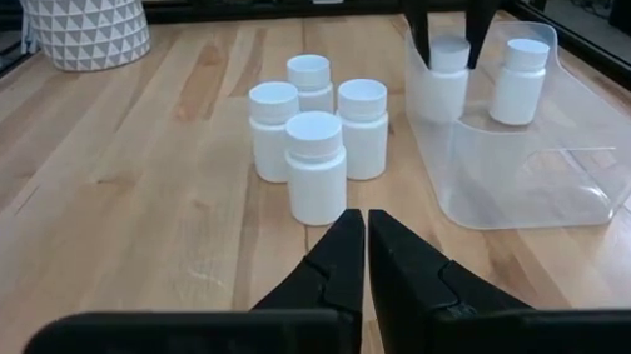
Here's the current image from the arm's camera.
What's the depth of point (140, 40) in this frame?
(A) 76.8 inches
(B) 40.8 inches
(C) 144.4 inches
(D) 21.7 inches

D

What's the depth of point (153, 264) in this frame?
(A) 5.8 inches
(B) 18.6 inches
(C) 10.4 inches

C

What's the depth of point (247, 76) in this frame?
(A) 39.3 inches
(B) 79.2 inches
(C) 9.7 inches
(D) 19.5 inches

D

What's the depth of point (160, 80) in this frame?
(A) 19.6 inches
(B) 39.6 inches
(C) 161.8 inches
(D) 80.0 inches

A

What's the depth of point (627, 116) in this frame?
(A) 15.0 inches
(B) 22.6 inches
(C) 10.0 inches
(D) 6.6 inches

A

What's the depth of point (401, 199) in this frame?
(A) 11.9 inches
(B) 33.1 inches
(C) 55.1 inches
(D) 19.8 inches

A

